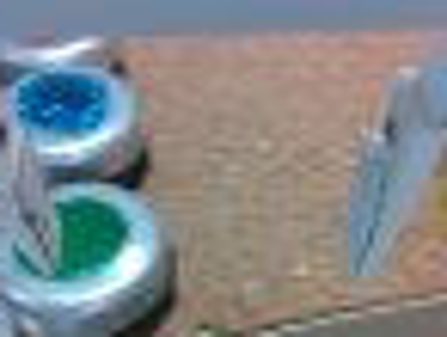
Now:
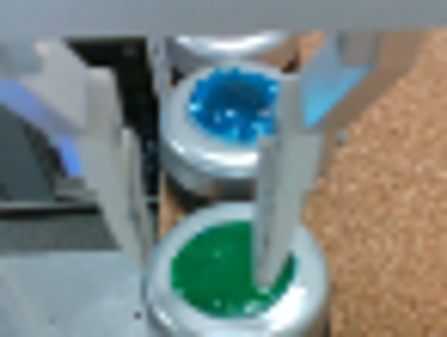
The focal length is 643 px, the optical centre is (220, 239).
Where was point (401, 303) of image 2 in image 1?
[236, 254]
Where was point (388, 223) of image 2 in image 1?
[218, 190]
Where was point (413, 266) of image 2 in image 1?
[243, 222]
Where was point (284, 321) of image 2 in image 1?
[126, 276]
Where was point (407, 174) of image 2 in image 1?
[231, 149]
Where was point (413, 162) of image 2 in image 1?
[235, 138]
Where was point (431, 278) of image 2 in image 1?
[260, 229]
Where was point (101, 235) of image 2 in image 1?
hidden
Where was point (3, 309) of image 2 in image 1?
out of view
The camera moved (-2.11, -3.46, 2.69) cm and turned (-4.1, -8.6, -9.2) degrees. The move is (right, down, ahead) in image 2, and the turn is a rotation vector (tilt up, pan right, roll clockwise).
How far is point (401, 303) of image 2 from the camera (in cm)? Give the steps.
Same point in image 1: (236, 254)
Lens distortion: small
Corrected for the turn = (236, 254) rotated by (4.1, 8.6, 9.2) degrees = (334, 218)
Shift in y = 218 - 303 = -85 px
Pixels from centre = 218 - 239 = -21 px
Depth = (focal length * move down - pixels from centre * move ahead) / shift = (643 * (-3.46) - (-21) * 2.69) / (-85) = (-2224.78 - (-56.49)) / (-85) = -2168.29 / (-85) = 25.5 cm
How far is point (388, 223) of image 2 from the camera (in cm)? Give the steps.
Same point in image 1: (218, 190)
Lens distortion: small
Corrected for the turn = (218, 190) rotated by (4.1, 8.6, 9.2) degrees = (327, 151)
Shift in y = 151 - 223 = -72 px
Pixels from centre = 151 - 239 = -88 px
Depth = (focal length * move down - pixels from centre * move ahead) / shift = (643 * (-3.46) - (-88) * 2.69) / (-72) = (-2224.78 - (-236.72)) / (-72) = -1988.06 / (-72) = 27.6 cm
